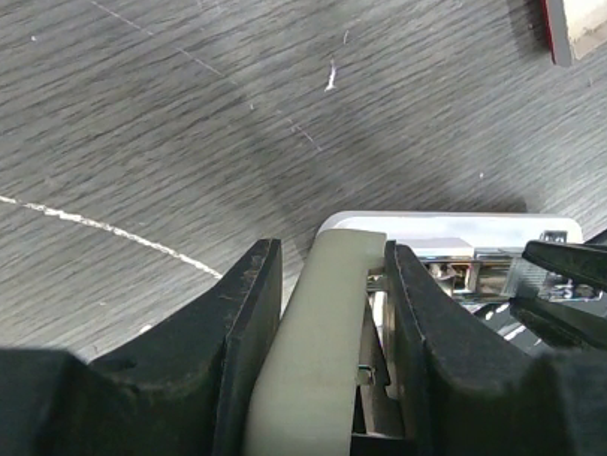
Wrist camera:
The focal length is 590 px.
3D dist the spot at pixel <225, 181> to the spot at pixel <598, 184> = 6.2 inches
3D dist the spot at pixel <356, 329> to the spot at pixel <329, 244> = 1.7 inches
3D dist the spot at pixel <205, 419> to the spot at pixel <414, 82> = 5.7 inches
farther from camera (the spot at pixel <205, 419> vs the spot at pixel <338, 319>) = the spot at pixel <338, 319>
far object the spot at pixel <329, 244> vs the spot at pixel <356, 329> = the spot at pixel <329, 244>
